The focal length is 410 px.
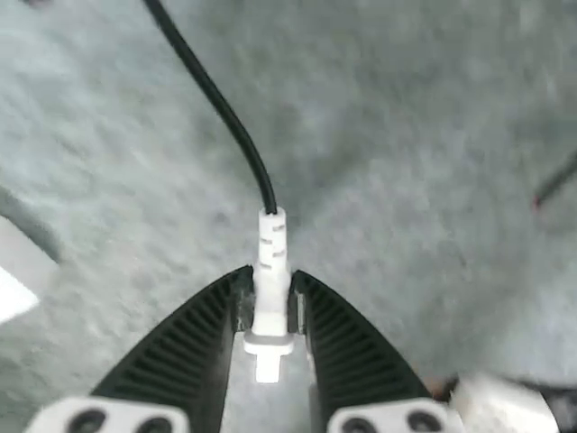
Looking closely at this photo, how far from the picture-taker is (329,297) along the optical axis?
0.373 feet

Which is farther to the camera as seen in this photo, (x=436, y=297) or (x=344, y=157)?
(x=436, y=297)

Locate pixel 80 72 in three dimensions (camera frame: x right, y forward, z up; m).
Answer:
(-0.059, 0.112, 0.039)

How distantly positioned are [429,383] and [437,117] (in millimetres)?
133

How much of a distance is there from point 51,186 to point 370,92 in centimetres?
10.3

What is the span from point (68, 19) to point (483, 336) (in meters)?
0.191

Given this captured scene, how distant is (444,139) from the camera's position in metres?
0.129

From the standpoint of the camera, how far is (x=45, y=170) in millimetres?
126

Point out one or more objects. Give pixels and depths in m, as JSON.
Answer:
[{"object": "white two-prong plug", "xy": [268, 236], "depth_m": 0.112}]

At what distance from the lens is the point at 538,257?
15.7cm

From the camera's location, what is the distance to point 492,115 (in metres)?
0.126

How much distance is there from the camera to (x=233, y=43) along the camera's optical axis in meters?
0.110

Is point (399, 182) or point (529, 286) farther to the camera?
point (529, 286)

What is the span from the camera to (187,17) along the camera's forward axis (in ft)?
0.349

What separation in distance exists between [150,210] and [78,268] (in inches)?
1.48

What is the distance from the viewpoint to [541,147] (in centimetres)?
13.2

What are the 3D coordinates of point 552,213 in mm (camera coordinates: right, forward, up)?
(92, 146, 1)

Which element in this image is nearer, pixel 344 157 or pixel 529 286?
pixel 344 157
